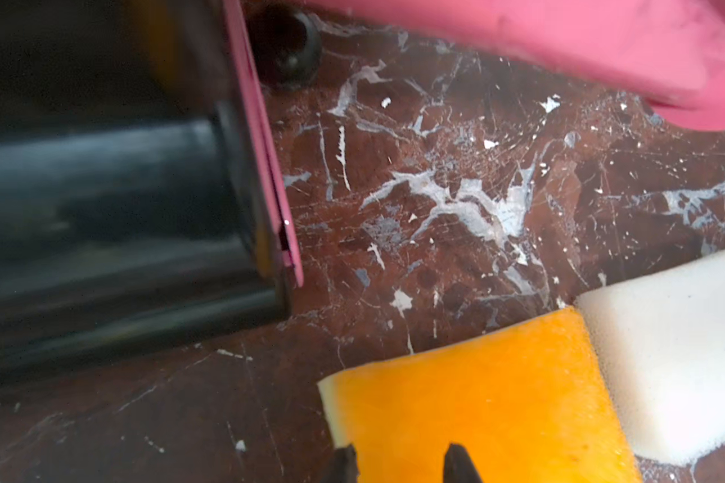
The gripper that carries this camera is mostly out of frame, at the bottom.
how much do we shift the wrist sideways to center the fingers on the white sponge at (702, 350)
In the left-right direction, the white sponge at (702, 350) is displaced from the claw by 0.135 metres right.
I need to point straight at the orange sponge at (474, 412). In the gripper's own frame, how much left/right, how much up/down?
The alignment correction needed for the orange sponge at (474, 412) in the gripper's frame is 0.028 metres right and 0.025 metres down.
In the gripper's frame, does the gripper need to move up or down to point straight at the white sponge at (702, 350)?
For pointing at the white sponge at (702, 350), the required vertical shift in the tool frame is down.
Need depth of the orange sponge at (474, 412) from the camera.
The z-distance from the camera to the orange sponge at (474, 412) is 0.140 metres.
